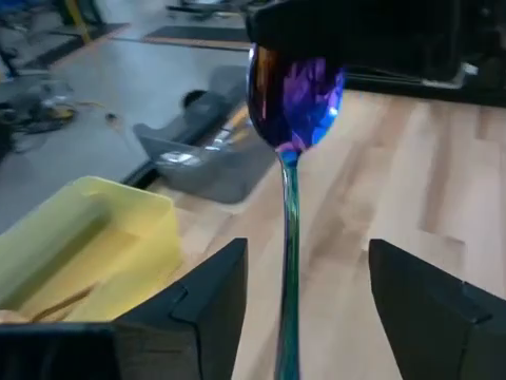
- sensor-to-purple spoon seen at (292, 90) distance: 134 millimetres.
- TCP correction for the purple spoon seen at (292, 90): 5 millimetres to the left / 48 millimetres up.
